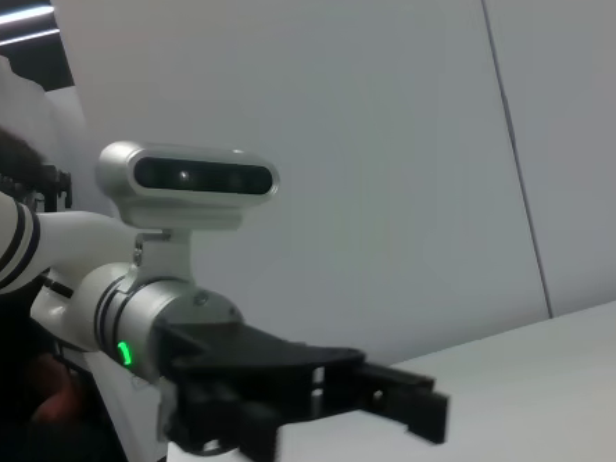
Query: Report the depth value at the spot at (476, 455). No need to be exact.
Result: 58 centimetres.
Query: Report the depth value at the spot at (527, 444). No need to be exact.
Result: 57 centimetres.
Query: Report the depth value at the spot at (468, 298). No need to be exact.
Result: 87 centimetres.
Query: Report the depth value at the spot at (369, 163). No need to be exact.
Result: 85 centimetres.
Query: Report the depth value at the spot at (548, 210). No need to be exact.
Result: 87 centimetres.
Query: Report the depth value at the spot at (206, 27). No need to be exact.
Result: 82 centimetres.
